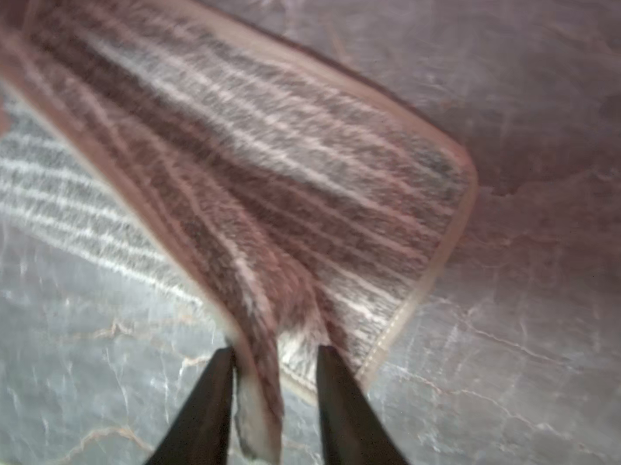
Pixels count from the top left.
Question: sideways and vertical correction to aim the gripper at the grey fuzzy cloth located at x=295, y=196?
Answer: 1.1 centimeters to the right, 2.1 centimeters up

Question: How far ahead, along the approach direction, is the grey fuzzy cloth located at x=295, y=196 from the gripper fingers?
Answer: 7.4 centimeters

